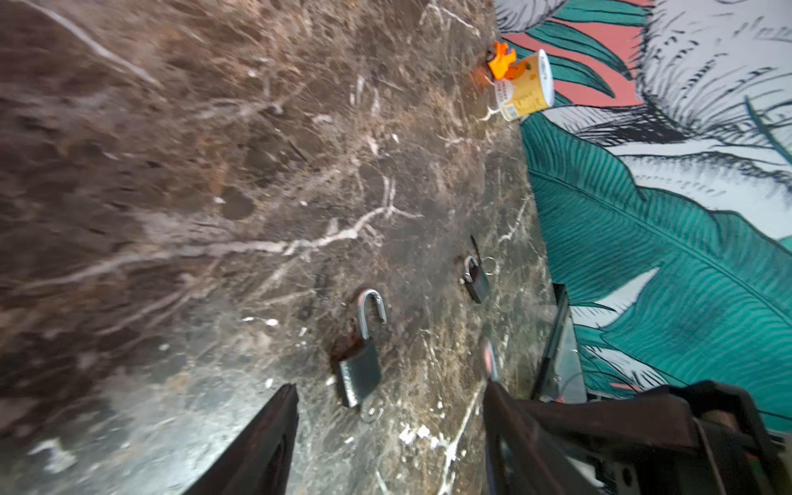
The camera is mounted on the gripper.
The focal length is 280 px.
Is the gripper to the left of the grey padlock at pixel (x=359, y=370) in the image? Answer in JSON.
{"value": false}

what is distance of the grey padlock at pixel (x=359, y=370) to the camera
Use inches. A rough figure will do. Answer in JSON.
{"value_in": 7}

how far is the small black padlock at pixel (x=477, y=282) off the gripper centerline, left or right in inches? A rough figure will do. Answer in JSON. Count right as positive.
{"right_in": 4}

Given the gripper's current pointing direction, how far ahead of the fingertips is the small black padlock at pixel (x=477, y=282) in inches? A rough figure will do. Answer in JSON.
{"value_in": 8}

